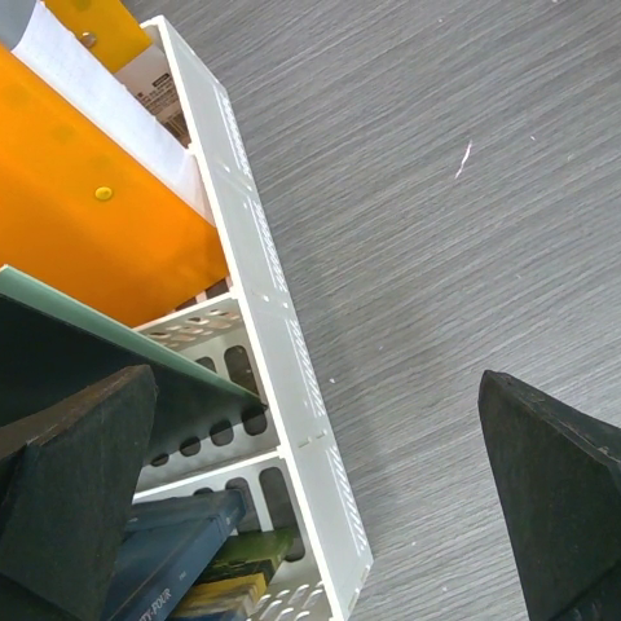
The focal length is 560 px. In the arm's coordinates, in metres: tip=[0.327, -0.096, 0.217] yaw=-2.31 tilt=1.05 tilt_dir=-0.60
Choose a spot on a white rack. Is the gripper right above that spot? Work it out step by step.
White rack: at (261, 330)
Where the gripper would land: (394, 392)
Gap right in the image ≈ -0.058 m
Gap up in the image ≈ 0.030 m
Image right, in the arm's axes = (cos(yaw), sin(yaw)) = (cos(-2.31), sin(-2.31)) = (-0.674, -0.739)
Image up, in the arm's axes = (-sin(yaw), cos(yaw)) = (0.739, -0.674)
Move = gap right * image right + gap up * image up = -0.058 * (-0.674, -0.739) + 0.030 * (0.739, -0.674) = (0.061, 0.023) m
New position = tip + move = (0.327, -0.096) + (0.061, 0.023) = (0.388, -0.073) m
Length of the move = sqrt(0.061^2 + 0.023^2) = 0.065 m
Lined up (within 0.02 m)? 0.065 >= 0.02, so no
